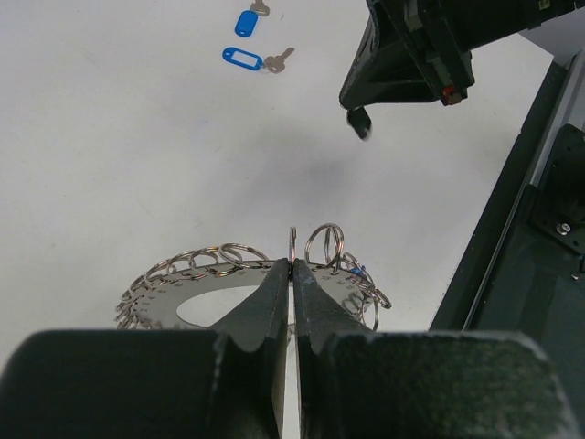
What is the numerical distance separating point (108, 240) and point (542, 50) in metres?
0.678

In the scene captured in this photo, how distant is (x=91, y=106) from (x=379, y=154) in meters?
0.305

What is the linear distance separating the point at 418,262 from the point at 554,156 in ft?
0.861

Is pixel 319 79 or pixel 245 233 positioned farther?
pixel 319 79

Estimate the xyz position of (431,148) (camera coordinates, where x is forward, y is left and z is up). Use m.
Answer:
(0.426, -0.164, 0.091)

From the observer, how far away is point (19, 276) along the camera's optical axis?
0.276 meters

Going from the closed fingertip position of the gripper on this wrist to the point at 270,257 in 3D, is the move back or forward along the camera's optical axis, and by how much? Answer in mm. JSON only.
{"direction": "forward", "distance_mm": 177}

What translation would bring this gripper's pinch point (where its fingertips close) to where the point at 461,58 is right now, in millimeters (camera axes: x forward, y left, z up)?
(53, -97, 112)

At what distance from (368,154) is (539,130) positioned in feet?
0.912

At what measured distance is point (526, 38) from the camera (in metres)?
0.569

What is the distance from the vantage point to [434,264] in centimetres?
36.0

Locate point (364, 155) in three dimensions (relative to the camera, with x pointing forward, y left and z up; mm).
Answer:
(400, -78, 77)

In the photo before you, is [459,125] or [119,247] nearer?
[119,247]

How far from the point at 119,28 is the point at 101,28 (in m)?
0.019

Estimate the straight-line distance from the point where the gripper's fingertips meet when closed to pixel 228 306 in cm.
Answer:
16.9

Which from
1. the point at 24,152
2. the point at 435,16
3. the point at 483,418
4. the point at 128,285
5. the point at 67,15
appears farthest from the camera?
the point at 67,15

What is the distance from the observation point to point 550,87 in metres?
0.541

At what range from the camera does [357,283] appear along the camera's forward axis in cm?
17.3

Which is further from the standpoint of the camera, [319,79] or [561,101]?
[561,101]

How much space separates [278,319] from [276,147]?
312 millimetres

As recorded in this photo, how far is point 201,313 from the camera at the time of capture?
11.56 inches

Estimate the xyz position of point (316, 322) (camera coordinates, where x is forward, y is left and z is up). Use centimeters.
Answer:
(8.2, -0.5, -2.2)

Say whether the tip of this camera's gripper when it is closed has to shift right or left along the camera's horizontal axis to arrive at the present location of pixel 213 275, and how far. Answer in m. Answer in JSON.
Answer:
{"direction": "left", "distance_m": 0.037}

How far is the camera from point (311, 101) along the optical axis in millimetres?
418

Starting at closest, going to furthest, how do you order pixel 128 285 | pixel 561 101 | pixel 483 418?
1. pixel 483 418
2. pixel 128 285
3. pixel 561 101

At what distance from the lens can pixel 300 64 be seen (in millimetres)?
440

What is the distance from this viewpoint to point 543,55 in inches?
22.12
